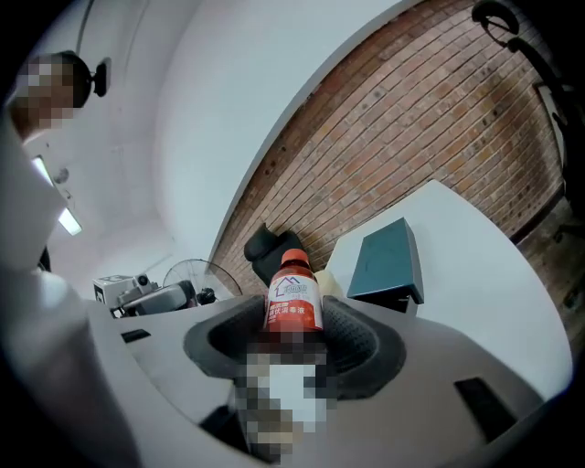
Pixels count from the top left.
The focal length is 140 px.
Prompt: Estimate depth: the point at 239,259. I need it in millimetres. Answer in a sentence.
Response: Along the camera's viewing axis, the point at 239,259 is 1597 mm out.

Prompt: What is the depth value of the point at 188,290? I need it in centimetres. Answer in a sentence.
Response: The point at 188,290 lies at roughly 14 cm from the camera.

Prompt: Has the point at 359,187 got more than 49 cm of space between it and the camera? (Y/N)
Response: Y.

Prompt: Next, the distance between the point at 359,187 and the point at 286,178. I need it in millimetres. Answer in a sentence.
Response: Taking depth into account, the point at 359,187 and the point at 286,178 are 442 mm apart.

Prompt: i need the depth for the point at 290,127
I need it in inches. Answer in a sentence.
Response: Along the camera's viewing axis, the point at 290,127 is 27 in out.

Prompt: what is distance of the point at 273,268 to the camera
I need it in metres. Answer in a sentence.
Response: The camera sees the point at 273,268 at a depth of 1.03 m.

